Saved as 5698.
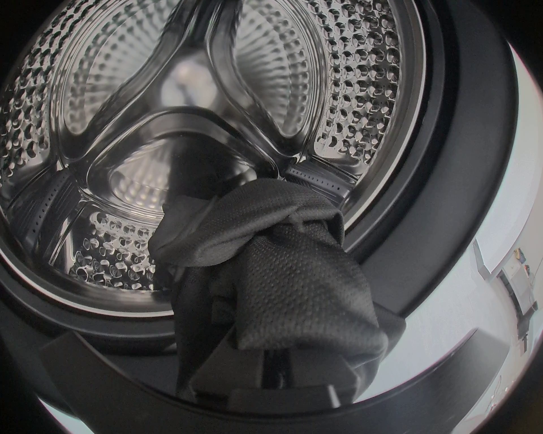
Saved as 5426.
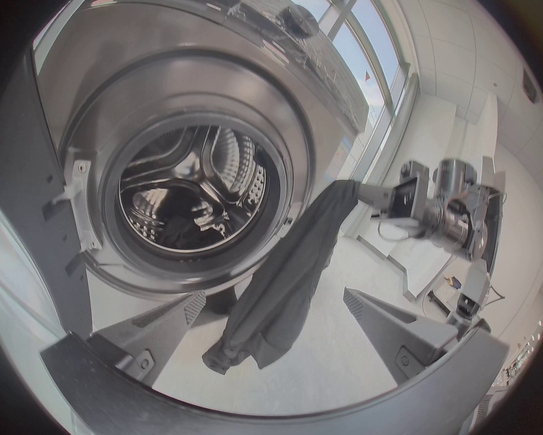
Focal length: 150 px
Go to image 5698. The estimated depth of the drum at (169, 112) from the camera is 15 centimetres.
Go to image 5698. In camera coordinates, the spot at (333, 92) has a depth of 21 centimetres.
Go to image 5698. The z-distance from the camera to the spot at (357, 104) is 19 centimetres.
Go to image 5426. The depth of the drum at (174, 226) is 40 centimetres.
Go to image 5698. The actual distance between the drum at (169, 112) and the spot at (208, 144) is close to 8 centimetres.
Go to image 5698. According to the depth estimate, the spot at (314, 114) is 26 centimetres from the camera.
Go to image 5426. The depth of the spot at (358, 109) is 26 centimetres.
